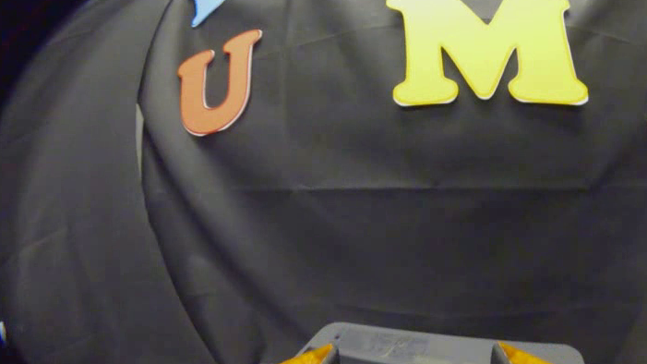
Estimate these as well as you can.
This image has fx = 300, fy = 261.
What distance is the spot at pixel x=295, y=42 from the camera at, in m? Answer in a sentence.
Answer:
The distance between the lens and the spot at pixel x=295, y=42 is 0.629 m.
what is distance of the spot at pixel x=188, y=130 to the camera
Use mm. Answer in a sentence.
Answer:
From where the picture was taken, the spot at pixel x=188, y=130 is about 821 mm away.
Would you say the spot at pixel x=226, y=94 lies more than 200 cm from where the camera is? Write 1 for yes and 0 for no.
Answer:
0
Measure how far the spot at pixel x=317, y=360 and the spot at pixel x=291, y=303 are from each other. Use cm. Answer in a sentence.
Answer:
The distance separating the spot at pixel x=317, y=360 and the spot at pixel x=291, y=303 is roughly 70.5 cm.
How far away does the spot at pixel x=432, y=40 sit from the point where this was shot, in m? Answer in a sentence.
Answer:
From where the picture was taken, the spot at pixel x=432, y=40 is about 0.483 m away.
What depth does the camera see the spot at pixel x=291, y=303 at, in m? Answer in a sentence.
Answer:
The spot at pixel x=291, y=303 has a depth from the camera of 0.762 m.
